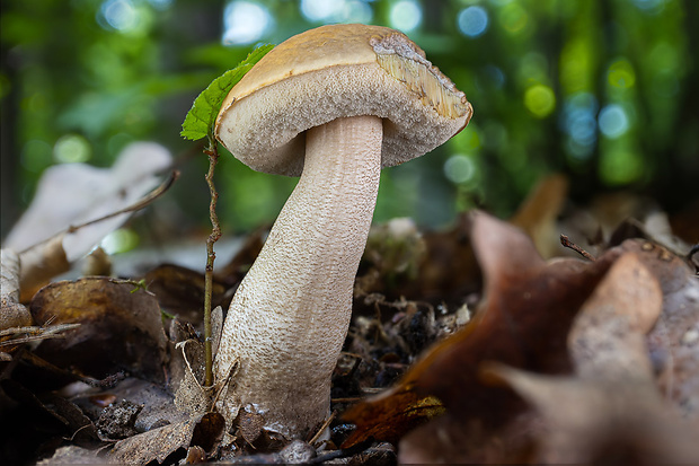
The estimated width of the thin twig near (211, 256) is 3 millimeters.
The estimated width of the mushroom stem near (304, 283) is 32 millimeters.
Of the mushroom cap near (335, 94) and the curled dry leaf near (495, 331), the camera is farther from the mushroom cap.
